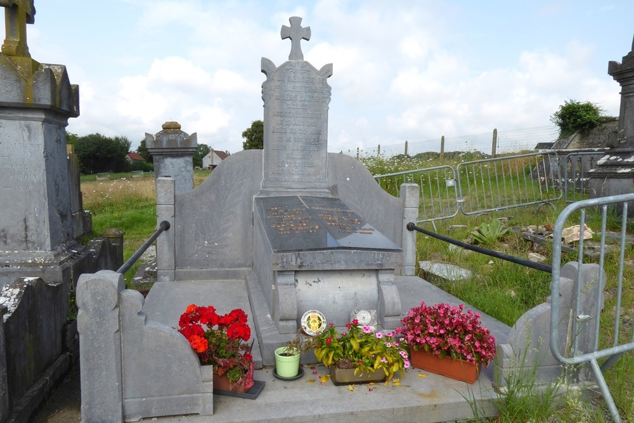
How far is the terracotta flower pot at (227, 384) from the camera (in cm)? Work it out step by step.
Edge pixels: (212, 378), (250, 387)
Physical span ≈ 24.4 cm
Apparent span = sqrt((250 - 212)^2 + (387 - 378)^2) = 39 px
Focal length ≈ 450 px
Depth = focal length * physical span / apparent span = 450 * 24.4 / 39 = 281.5 cm
